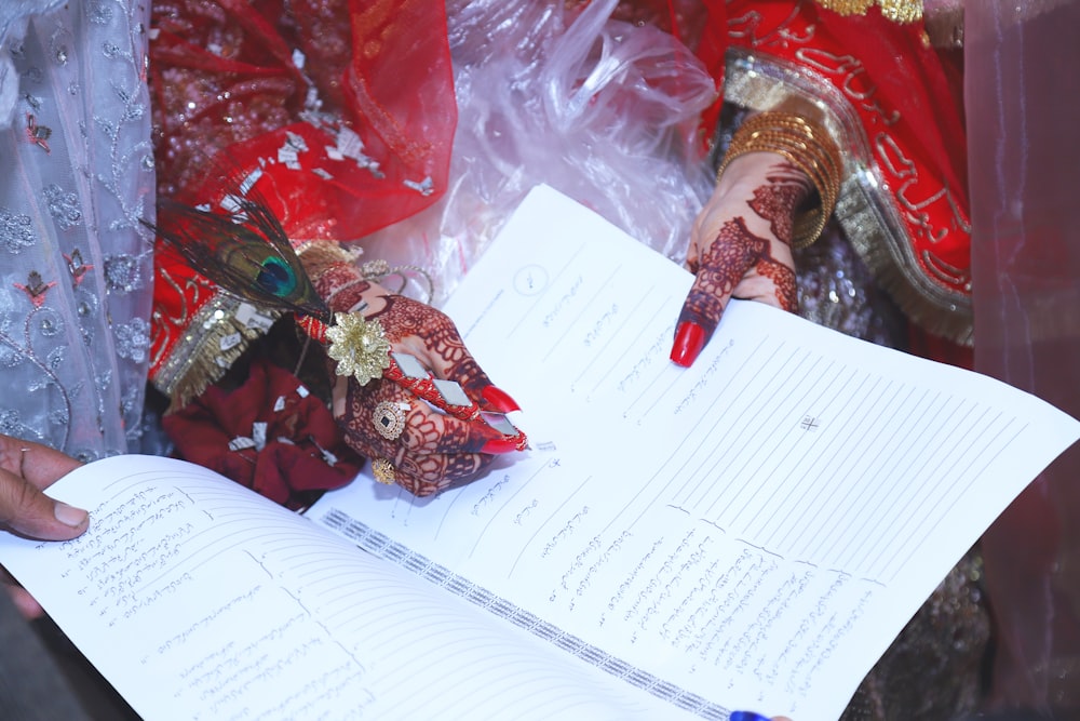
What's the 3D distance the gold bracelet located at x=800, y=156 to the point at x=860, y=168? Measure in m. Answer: 0.038 m
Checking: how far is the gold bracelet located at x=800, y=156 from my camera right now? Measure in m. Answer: 0.730 m
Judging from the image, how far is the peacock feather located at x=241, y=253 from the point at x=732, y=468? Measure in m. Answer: 0.257 m
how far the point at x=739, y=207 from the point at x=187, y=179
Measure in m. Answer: 0.291 m
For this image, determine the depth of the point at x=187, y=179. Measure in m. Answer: 0.714 m
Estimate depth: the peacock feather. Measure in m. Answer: 0.658 m
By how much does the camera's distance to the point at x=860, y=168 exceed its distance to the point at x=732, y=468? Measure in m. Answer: 0.115 m
